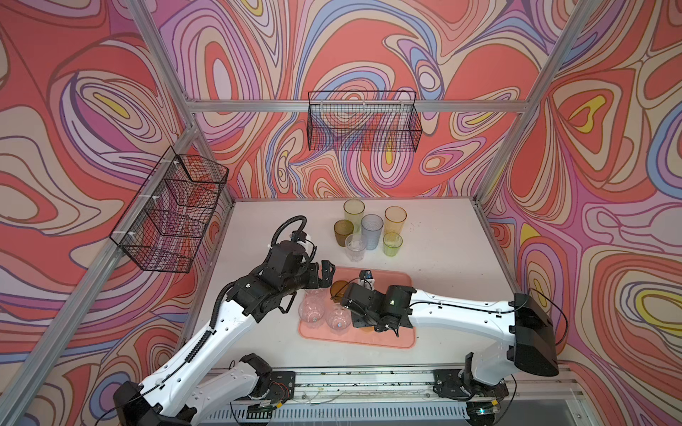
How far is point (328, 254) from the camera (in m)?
1.05
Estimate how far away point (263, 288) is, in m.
0.50
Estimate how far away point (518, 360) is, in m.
0.45
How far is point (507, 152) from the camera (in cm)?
105.3
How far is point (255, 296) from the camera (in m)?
0.49
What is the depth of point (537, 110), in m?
0.90
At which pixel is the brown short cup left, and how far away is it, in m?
(338, 289), 0.871 m
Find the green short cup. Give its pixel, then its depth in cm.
(392, 241), 103.6 cm
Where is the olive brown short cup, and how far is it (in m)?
(342, 228), 1.032 m
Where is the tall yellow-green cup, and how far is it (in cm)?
(353, 209), 101.3 cm
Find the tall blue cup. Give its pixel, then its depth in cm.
(371, 224), 102.9 cm
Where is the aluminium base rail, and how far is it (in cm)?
(541, 382), 77.3 cm
